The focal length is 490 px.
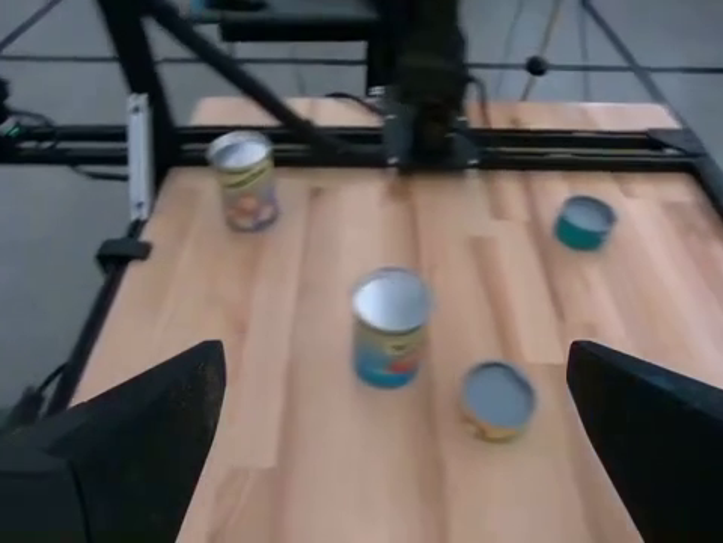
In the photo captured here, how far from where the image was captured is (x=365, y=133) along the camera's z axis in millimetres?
719

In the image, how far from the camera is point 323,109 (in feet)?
2.58

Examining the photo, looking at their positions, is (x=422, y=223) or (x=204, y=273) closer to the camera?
(x=204, y=273)

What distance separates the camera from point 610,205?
0.64 m

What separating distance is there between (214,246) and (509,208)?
1.222 feet

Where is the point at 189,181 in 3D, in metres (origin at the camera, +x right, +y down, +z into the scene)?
(-0.234, -0.121, 0.665)

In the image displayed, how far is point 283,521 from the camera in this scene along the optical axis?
0.38m

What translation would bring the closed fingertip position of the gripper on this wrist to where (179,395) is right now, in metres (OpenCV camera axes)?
(-0.041, 0.002, -0.025)

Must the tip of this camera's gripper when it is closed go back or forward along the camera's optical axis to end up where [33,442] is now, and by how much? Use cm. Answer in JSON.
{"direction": "back", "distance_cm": 4.7}

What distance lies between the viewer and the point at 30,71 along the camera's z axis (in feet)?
9.18

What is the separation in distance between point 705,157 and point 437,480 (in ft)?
1.96

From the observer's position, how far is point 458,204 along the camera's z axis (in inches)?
25.08

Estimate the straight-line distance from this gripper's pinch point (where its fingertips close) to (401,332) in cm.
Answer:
28.6

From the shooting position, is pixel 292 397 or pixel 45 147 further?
pixel 45 147

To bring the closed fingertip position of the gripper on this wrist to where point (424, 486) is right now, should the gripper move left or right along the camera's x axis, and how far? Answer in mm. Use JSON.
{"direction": "right", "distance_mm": 41}

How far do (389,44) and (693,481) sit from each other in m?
0.96

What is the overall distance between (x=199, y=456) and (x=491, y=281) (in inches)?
19.33

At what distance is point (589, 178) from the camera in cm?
67.6

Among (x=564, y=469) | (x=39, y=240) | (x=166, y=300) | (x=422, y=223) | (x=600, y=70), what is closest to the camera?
(x=564, y=469)

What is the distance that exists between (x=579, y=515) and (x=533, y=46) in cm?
309.8

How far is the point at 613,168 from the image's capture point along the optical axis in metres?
0.69

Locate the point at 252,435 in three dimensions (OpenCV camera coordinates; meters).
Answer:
(-0.096, 0.144, 0.429)

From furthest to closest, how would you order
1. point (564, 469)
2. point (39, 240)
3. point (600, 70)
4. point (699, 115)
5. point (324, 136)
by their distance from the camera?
point (600, 70), point (699, 115), point (39, 240), point (324, 136), point (564, 469)

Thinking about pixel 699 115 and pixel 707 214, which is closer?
pixel 707 214

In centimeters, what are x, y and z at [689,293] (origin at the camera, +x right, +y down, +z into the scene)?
(36.3, 2.4, 54.1)

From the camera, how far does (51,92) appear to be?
2644 millimetres

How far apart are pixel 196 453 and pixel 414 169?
62.5 centimetres
